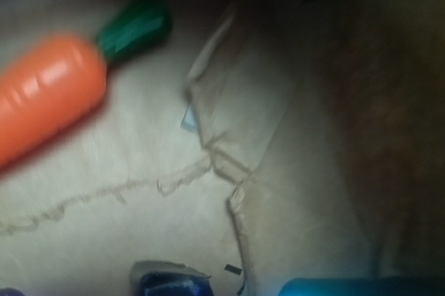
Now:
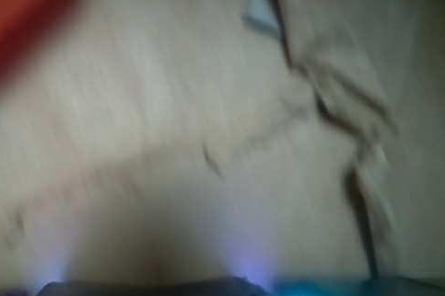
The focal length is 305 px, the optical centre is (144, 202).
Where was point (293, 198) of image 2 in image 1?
[199, 211]
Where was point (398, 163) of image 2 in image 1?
[256, 198]
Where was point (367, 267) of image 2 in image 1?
[237, 250]
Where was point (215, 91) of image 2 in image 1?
[164, 156]
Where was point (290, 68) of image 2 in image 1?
[202, 148]
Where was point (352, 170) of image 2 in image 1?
[228, 199]
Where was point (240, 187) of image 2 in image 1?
[172, 204]
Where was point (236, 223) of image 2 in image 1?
[169, 221]
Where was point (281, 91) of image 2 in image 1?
[196, 159]
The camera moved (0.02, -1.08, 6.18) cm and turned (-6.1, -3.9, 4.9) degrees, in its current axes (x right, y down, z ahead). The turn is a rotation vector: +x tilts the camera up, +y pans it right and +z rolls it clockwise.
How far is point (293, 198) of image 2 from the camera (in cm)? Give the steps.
Match in image 1: (199, 211)
Lens distortion: small
With the camera's turn undone = (199, 211) rotated by (6.1, 3.9, -4.9) degrees = (220, 173)
Parallax in x = 220 - 293 = -73 px
Pixels from centre = 220 - 144 = 76 px
Depth = (focal length * move right - pixels from centre * move ahead) / parallax = (305 * 0.02 - 76 * 6.18) / (-73) = (6.1 - 469.68) / (-73) = -463.58 / (-73) = 6.4 cm
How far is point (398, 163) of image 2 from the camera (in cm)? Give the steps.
Match in image 1: (256, 198)
Lens distortion: too large to triangulate
Estimated depth ≈ 6.1 cm
